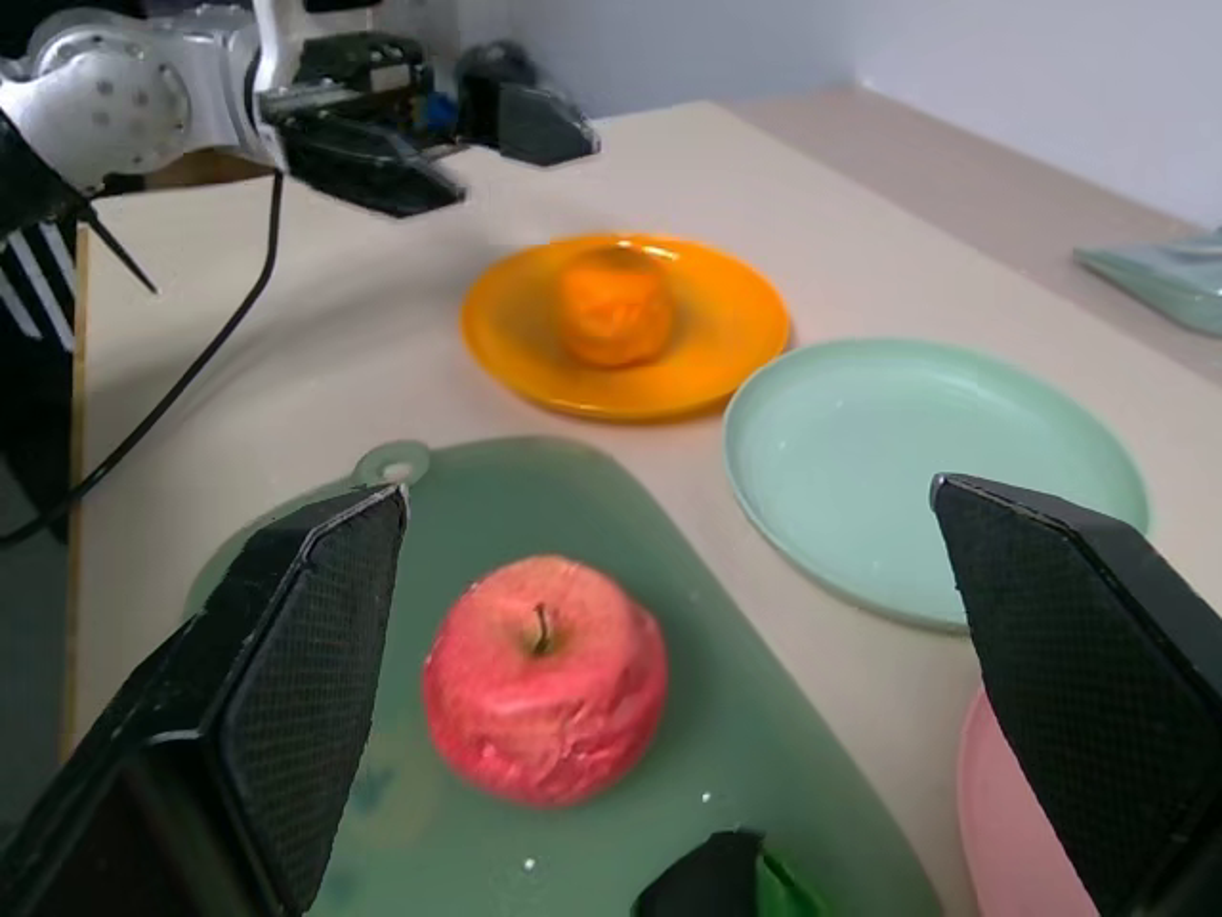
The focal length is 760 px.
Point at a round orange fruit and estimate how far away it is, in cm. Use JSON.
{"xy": [615, 304], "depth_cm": 41.2}
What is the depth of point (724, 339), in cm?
46.1
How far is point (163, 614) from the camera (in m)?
0.318
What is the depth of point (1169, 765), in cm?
6.0
